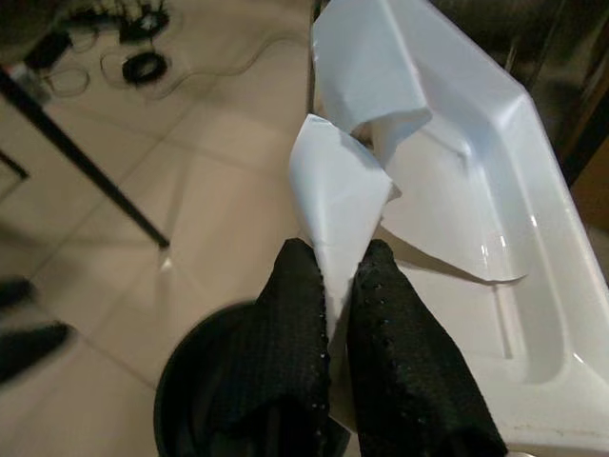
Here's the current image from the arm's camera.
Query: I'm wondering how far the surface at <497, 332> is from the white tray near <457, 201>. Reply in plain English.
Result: The white tray near <457, 201> and the surface at <497, 332> sit about 66 mm from each other.
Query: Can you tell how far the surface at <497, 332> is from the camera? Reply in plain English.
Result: Looking through the camera, the surface at <497, 332> is about 144 mm away.
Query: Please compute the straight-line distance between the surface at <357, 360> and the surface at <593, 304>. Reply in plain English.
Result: Measured point to point, the surface at <357, 360> and the surface at <593, 304> are 125 mm apart.
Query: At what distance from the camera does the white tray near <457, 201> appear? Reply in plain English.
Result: The camera is separated from the white tray near <457, 201> by 184 mm.
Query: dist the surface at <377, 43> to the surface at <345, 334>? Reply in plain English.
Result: The surface at <377, 43> and the surface at <345, 334> sit about 80 mm from each other.
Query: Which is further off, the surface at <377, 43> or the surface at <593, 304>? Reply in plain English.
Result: When the surface at <377, 43> and the surface at <593, 304> are compared by camera distance, the farther is the surface at <593, 304>.
